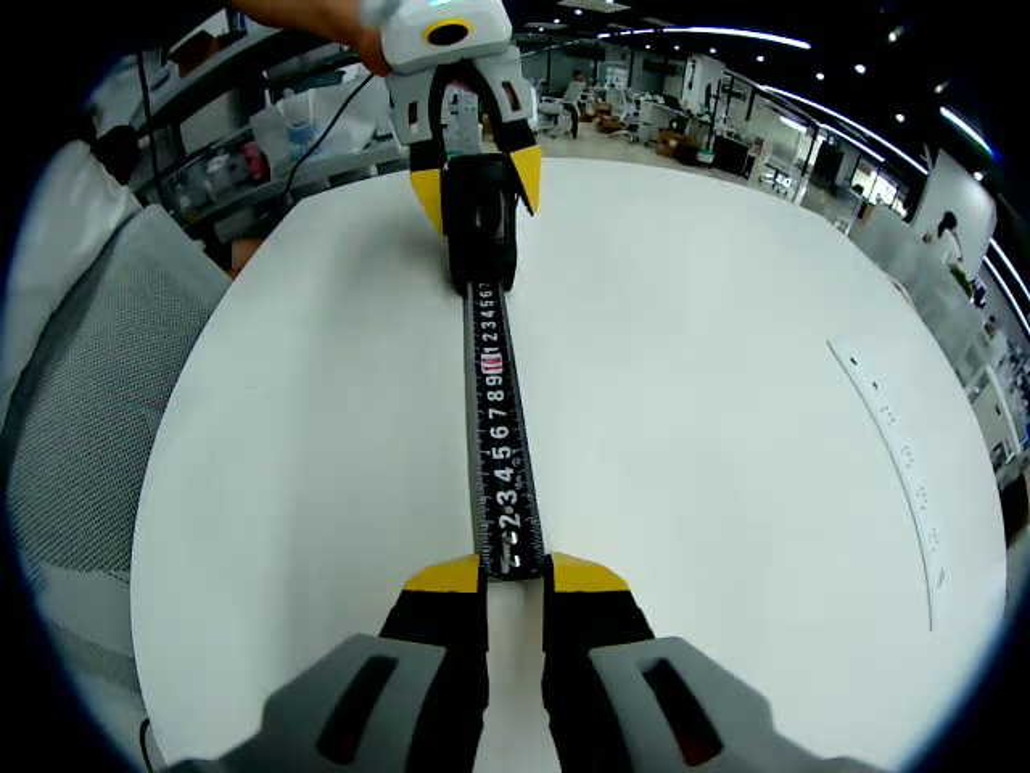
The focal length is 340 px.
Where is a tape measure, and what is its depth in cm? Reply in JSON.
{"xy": [509, 532], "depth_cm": 12.2}
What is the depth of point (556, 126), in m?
3.40
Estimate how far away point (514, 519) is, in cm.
12.5
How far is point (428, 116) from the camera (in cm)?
16.1
